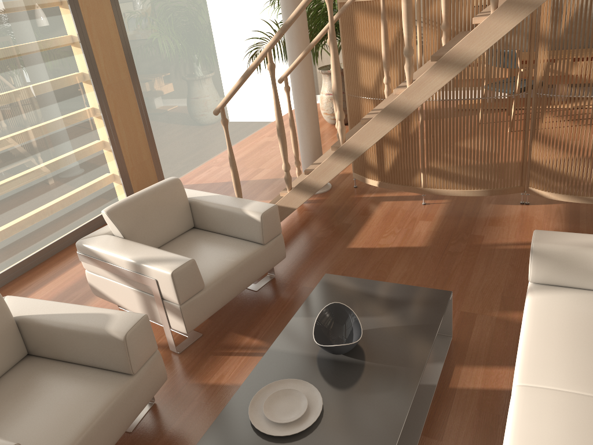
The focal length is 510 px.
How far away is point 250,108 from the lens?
6818mm

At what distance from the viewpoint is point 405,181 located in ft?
13.9

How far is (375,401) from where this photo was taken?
2.00 meters

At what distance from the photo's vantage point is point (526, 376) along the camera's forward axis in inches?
75.2

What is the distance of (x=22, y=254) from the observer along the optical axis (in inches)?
160

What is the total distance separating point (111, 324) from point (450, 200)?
9.71 feet

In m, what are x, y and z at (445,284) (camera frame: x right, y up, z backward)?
(0.92, -0.38, -3.18)

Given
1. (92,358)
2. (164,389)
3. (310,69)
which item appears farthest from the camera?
(310,69)

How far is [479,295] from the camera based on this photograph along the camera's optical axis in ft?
9.94

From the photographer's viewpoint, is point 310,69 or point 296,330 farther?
point 310,69

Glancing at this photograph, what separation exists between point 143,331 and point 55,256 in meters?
2.43

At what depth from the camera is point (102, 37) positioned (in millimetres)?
4562

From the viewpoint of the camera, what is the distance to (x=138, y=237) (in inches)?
123

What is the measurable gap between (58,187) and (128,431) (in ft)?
8.38

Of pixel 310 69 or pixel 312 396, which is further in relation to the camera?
pixel 310 69

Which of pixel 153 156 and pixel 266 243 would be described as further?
pixel 153 156

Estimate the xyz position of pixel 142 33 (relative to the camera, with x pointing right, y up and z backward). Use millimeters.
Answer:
(-1500, 1838, -4992)

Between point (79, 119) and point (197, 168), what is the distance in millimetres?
1649

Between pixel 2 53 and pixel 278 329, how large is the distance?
288cm

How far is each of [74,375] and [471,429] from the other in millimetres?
1722

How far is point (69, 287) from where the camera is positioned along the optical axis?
12.4 ft

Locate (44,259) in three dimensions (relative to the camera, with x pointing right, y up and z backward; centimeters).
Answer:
(-207, -31, -423)

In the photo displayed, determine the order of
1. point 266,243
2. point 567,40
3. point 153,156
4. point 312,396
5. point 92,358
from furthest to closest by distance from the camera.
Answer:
1. point 567,40
2. point 153,156
3. point 266,243
4. point 92,358
5. point 312,396
